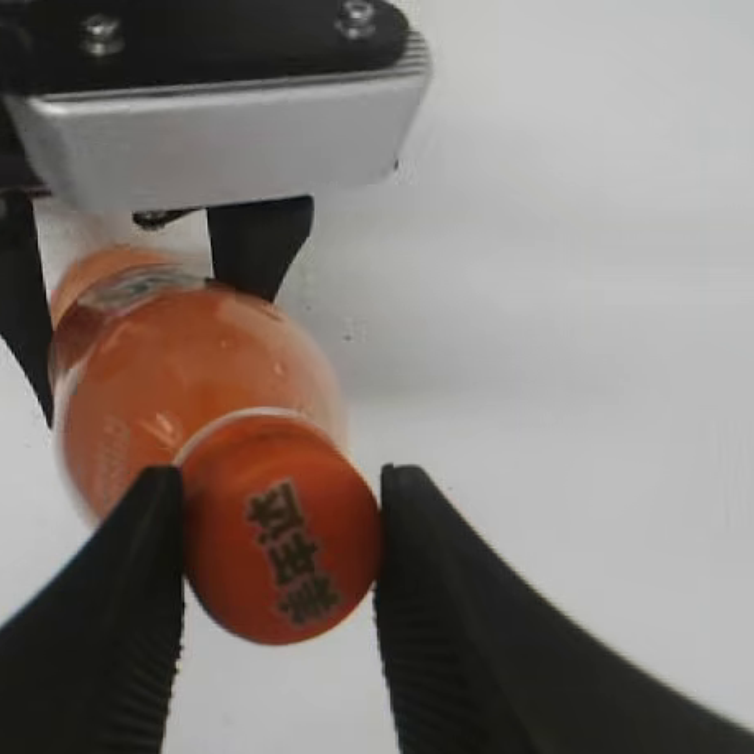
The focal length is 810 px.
Give a pixel on a smooth orange cap, and its distance along the optical axis in mm.

(287, 553), 109 millimetres

